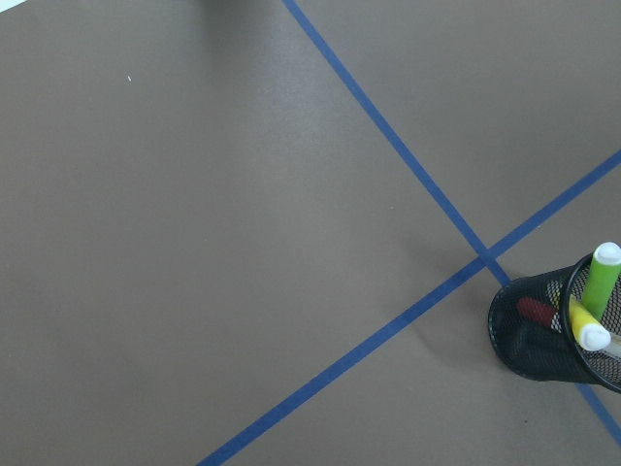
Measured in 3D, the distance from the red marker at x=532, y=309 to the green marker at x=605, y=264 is 3 inches.
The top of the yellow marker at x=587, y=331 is 4 inches above the tabletop.
